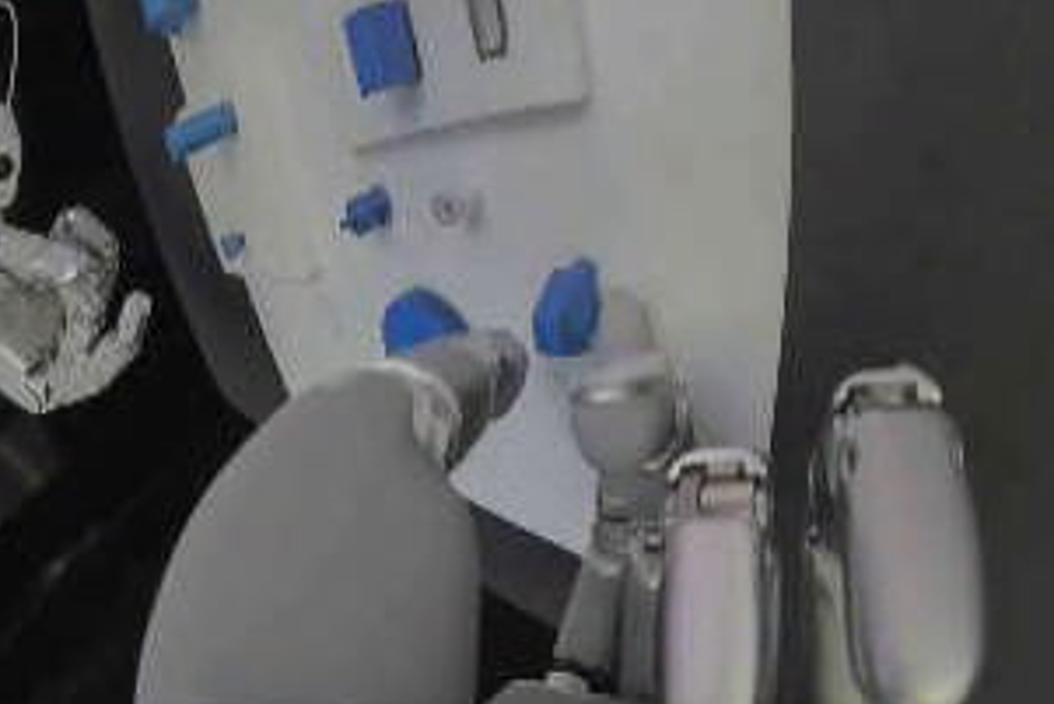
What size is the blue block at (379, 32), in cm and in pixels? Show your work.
Physical size ≈ 2.3 cm
Opposite edges: (372, 3), (392, 85)
Size in the image = √((392 − 372)² + (85 − 3)²) = 84 px
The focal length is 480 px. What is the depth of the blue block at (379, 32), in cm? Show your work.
Depth = focal length × physical size ÷ size in the image = 480 × 2.3 ÷ 84 = 13.1 cm
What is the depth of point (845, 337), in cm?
10.9
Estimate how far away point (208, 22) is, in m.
0.20
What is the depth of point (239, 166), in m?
0.24
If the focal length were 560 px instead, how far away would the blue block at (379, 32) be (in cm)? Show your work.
Depth = focal length × physical size ÷ size in the image = 560 × 2.3 ÷ 84 = 15.3 cm
